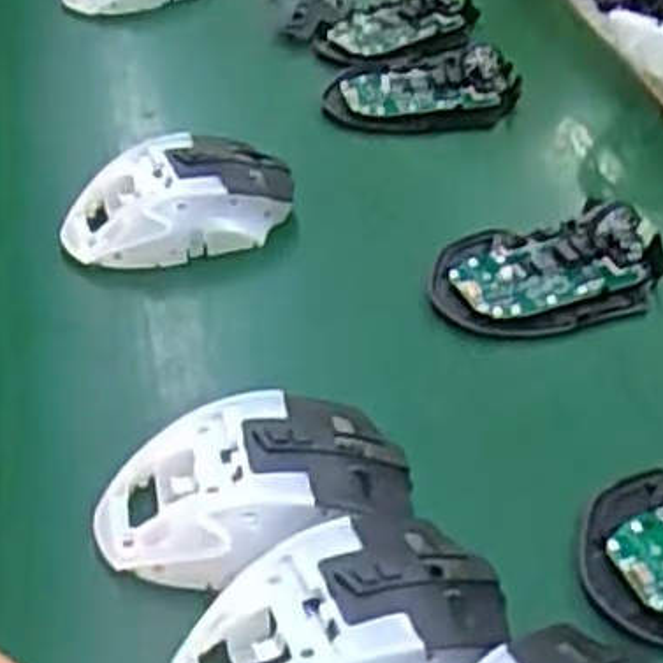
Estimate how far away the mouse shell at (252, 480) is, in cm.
43.6
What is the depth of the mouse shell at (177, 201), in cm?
58.7
